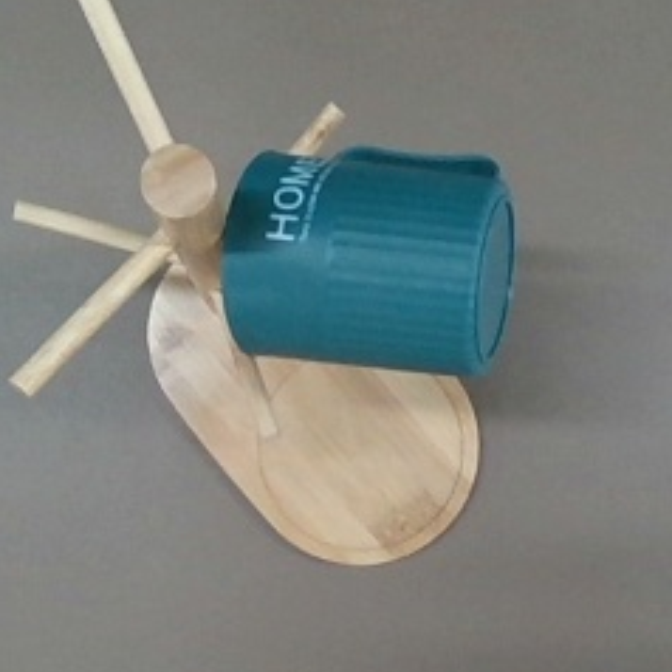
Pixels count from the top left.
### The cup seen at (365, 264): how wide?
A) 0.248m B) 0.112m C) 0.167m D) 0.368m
B

